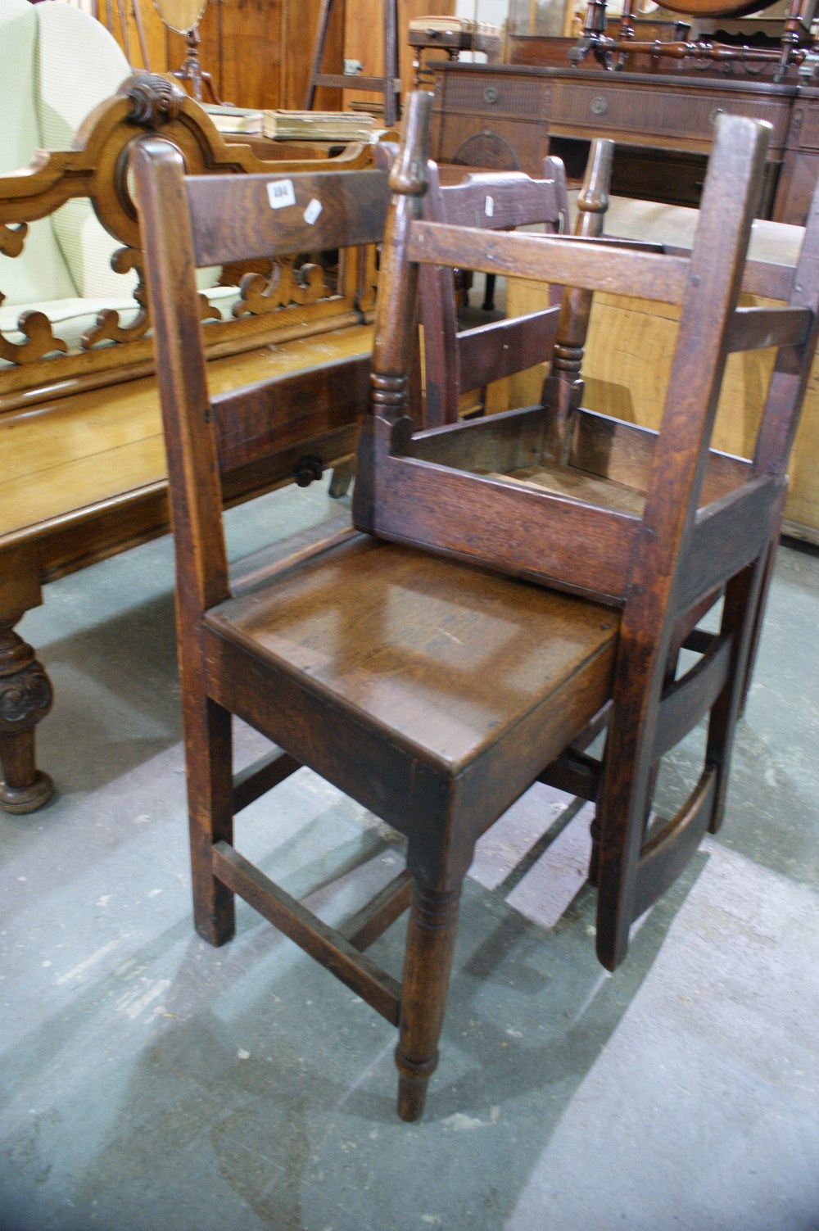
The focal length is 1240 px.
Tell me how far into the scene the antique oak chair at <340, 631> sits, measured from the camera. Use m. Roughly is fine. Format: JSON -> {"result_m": 1.4}
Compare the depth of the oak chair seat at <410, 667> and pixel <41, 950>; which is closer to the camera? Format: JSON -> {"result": "oak chair seat at <410, 667>"}
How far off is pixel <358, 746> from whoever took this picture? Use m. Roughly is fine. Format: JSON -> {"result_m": 1.3}
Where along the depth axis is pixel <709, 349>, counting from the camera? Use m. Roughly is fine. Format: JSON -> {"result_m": 1.2}
